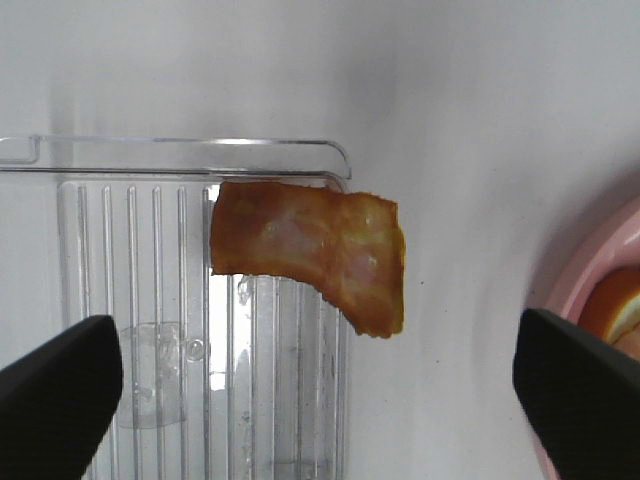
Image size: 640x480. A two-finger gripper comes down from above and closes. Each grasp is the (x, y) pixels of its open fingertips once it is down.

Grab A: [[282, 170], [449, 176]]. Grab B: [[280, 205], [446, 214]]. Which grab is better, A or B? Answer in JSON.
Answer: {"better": "B", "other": "slips"}

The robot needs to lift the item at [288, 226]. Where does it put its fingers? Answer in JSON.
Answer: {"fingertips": [[330, 147], [369, 364]]}

